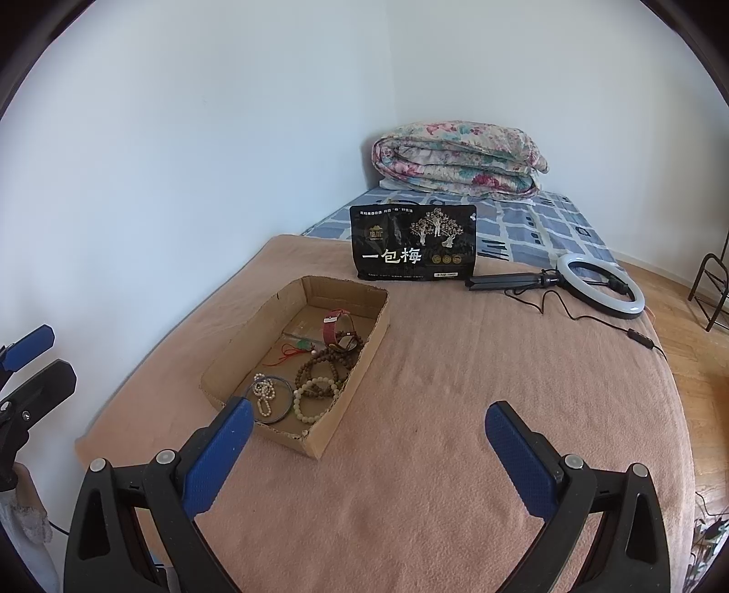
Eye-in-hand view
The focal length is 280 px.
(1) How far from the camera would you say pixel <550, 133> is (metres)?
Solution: 1.024 metres
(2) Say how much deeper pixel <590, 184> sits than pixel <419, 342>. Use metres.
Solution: 0.665 metres
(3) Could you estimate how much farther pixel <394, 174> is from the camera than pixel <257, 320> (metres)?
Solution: 0.699 metres
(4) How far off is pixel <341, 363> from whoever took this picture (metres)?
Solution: 0.386 metres
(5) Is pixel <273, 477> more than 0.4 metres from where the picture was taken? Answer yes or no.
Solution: no
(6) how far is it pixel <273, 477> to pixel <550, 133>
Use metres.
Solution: 1.775 metres
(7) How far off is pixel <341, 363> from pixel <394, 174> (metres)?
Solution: 0.996 metres
